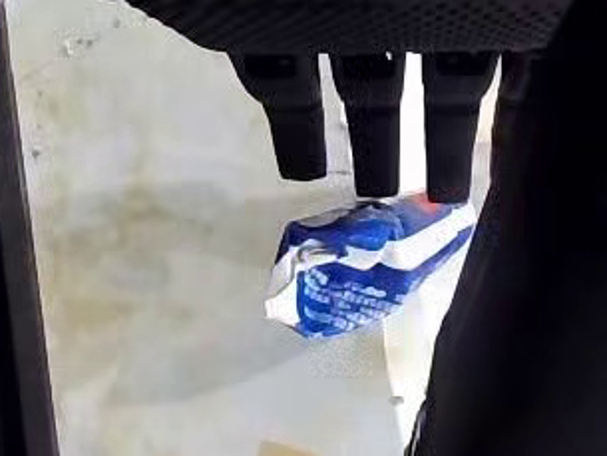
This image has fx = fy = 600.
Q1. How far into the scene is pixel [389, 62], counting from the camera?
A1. around 13.2 cm

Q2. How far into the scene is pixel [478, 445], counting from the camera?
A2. around 5.8 cm

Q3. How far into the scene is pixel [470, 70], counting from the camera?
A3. around 12.2 cm

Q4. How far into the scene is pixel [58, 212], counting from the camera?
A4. around 29.2 cm

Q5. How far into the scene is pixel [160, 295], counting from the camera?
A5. around 26.6 cm

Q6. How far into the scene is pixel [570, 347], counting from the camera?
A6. around 4.7 cm

